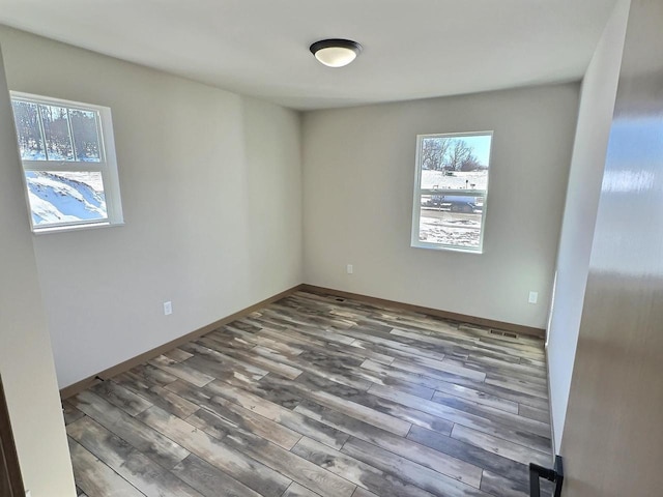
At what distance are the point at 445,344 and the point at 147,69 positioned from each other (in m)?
3.54

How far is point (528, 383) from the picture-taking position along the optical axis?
257 cm

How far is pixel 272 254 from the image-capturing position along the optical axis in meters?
4.21

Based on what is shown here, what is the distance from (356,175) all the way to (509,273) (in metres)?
2.03

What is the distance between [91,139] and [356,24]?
2038 millimetres

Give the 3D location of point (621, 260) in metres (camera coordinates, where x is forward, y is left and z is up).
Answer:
(0.63, -0.55, -0.02)

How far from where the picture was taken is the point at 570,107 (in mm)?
2938

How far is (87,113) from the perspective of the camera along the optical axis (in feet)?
7.79

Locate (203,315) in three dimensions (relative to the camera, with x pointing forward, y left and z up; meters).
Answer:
(3.39, 1.31, -0.69)

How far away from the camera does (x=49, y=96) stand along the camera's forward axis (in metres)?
2.12

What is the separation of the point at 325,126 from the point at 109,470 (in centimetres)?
381

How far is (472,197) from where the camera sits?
348 cm

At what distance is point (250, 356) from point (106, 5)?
259 cm

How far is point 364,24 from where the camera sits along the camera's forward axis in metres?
1.85

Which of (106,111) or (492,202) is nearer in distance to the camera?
(106,111)

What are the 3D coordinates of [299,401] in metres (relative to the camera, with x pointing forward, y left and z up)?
(2.36, 0.23, -1.09)

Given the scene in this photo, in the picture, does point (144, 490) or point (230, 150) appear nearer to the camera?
point (144, 490)

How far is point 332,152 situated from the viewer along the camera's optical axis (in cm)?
419

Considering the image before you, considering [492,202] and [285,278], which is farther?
[285,278]

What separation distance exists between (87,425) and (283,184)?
3016 millimetres

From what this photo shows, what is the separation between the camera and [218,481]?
5.64 feet

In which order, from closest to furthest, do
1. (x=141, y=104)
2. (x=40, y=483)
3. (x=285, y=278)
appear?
(x=40, y=483) < (x=141, y=104) < (x=285, y=278)

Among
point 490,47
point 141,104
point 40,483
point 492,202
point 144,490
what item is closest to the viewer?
point 40,483
